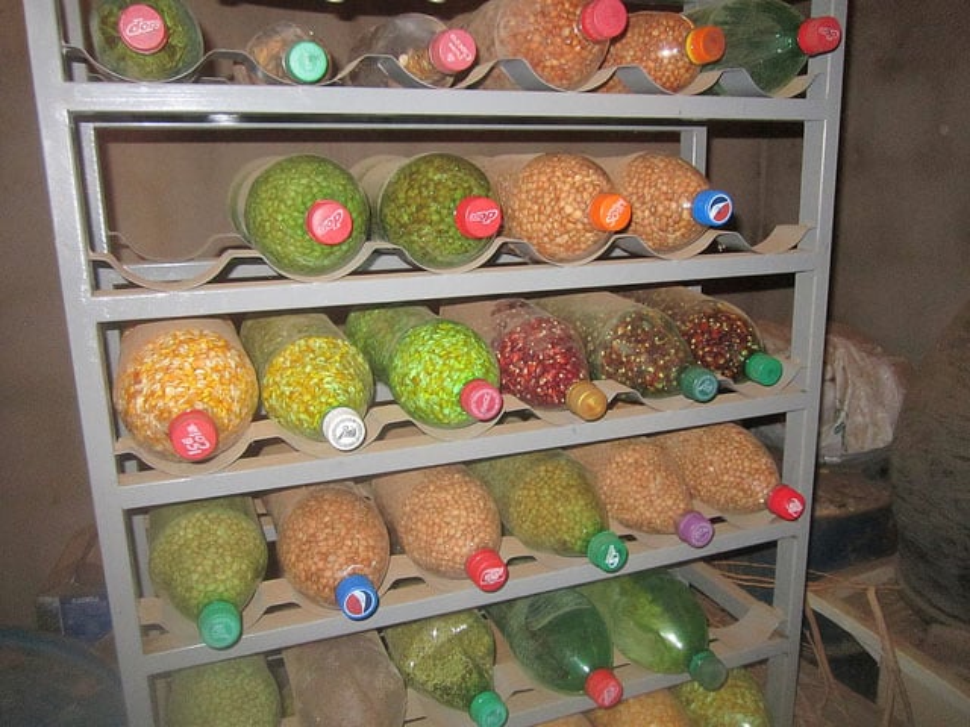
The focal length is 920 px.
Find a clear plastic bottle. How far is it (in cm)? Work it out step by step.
Position in the image: (208, 562)
Endpoints: (197, 502), (223, 647)
Apparent span = sqrt((223 - 197)^2 + (647 - 502)^2) = 147 px
Actual span: about 11.8 cm
Depth = focal length * actual span / apparent span = 920 * 11.8 / 147 = 73.9 cm
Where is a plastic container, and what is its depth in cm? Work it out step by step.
Position in the image: (634, 346)
Endpoints: (537, 299), (716, 396)
Apparent span = sqrt((716 - 537)^2 + (396 - 299)^2) = 204 px
Actual span: about 18.0 cm
Depth = focal length * actual span / apparent span = 920 * 18.0 / 204 = 81.2 cm
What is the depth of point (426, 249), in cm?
71.8
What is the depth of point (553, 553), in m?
0.807
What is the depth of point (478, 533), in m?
0.765
